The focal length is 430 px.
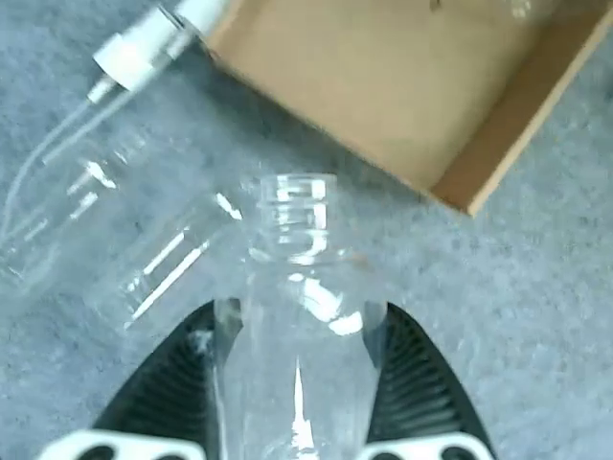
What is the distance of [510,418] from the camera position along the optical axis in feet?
0.960

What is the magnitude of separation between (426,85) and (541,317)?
0.538ft

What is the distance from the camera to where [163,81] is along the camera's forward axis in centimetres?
22.6

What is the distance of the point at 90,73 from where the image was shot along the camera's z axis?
0.727 feet

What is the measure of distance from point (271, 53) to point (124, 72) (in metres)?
0.073

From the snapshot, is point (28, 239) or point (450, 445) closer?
point (450, 445)

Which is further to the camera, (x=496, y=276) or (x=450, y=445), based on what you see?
(x=496, y=276)

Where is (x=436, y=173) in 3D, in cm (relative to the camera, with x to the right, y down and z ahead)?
(6.9, -3.3, 24.9)

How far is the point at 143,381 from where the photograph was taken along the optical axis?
87mm

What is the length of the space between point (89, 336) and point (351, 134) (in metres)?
0.190

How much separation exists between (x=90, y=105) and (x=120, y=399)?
18.9 centimetres

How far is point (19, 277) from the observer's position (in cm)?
24.0

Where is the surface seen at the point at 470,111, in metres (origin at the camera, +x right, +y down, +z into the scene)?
(0.086, -0.067, 0.244)

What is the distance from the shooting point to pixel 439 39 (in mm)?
234

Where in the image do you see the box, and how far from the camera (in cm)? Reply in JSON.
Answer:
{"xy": [383, 77], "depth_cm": 23.5}

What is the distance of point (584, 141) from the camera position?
256mm

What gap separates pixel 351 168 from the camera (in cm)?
24.5

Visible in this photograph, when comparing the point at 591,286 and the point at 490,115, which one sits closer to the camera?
the point at 490,115
